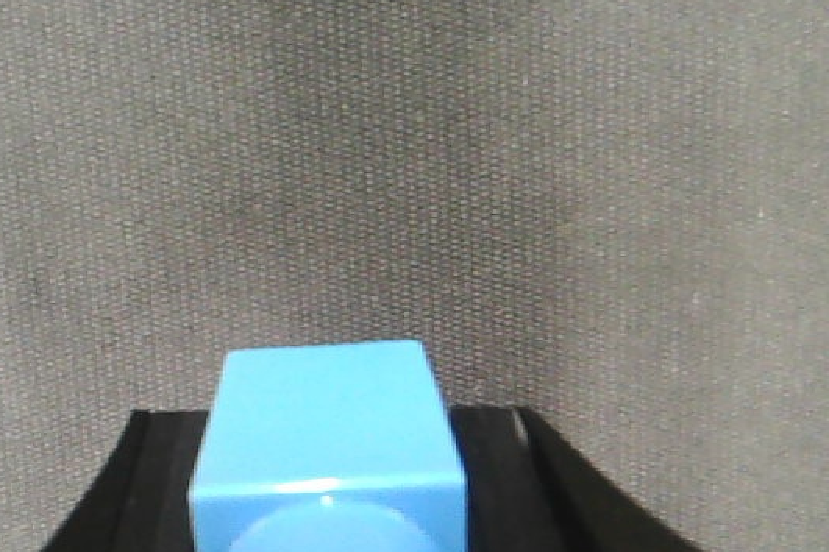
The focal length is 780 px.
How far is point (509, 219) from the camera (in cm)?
18.1
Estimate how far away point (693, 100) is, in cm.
17.5
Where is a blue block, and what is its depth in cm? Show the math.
Location: (327, 493)
Edges: (189, 499), (464, 499)
Span in pixels = 464 − 189 = 275 px
Physical span ≈ 2.9 cm
Distance = focal length × physical span ÷ span in pixels = 780 × 2.9 ÷ 275 = 8.2 cm
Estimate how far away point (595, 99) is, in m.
0.176
